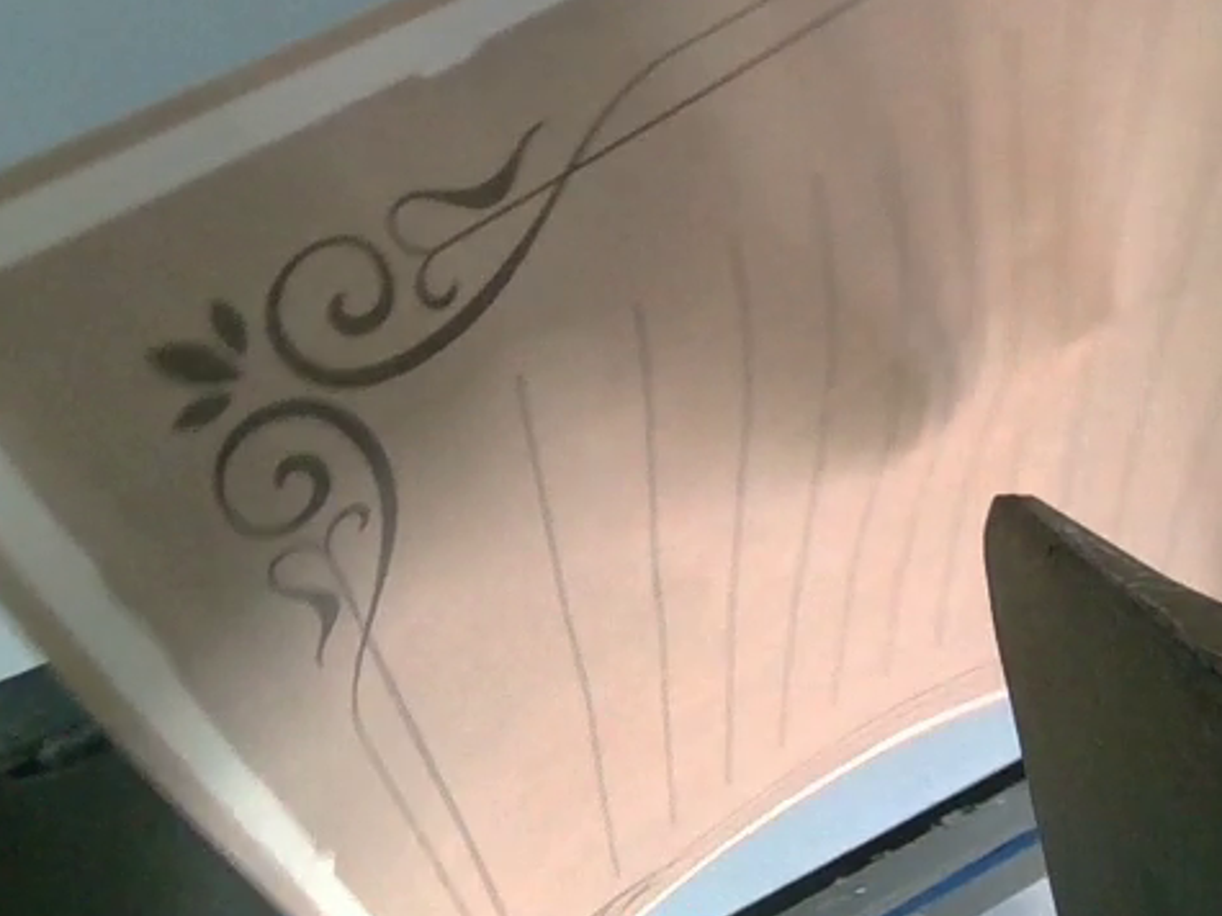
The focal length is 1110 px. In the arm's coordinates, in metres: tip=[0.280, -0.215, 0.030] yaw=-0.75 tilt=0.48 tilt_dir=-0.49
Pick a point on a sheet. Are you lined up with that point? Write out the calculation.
Sheet: pixel (1035, 158)
Where the gripper would land: (688, 507)
Gap right in the picture ≈ 0.056 m
Gap up in the picture ≈ 0.037 m
Picture right, in the arm's axes = (cos(yaw), sin(yaw)) = (cos(-0.75), sin(-0.75)) = (0.732, -0.682)
Picture up, in the arm's axes = (-sin(yaw), cos(yaw)) = (0.682, 0.732)
Move = gap right × picture right + gap up × picture up = 0.056 × (0.732, -0.682) + 0.037 × (0.682, 0.732) = (0.066, -0.011) m
Goal = tip + move = (0.280, -0.215) + (0.066, -0.011) = (0.346, -0.226) m
Length of the move = √(0.066² + (-0.011)²) = 0.067 m
Lined up (within 0.02 m)? 0.067 ≥ 0.02, so no
